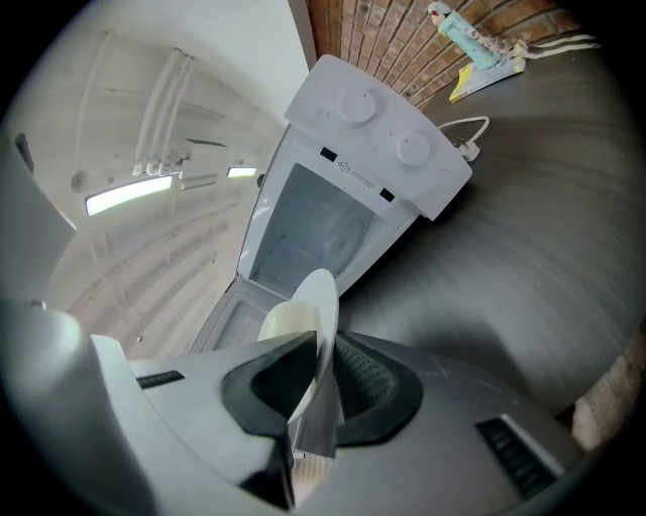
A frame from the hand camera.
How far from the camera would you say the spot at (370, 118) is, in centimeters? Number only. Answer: 13.0
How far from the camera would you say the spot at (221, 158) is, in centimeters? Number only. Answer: 221.7
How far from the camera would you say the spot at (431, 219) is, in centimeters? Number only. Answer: 19.3
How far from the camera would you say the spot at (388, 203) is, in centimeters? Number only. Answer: 21.7
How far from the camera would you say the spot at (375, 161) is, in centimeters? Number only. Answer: 16.2
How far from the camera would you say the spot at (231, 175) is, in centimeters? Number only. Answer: 281.9
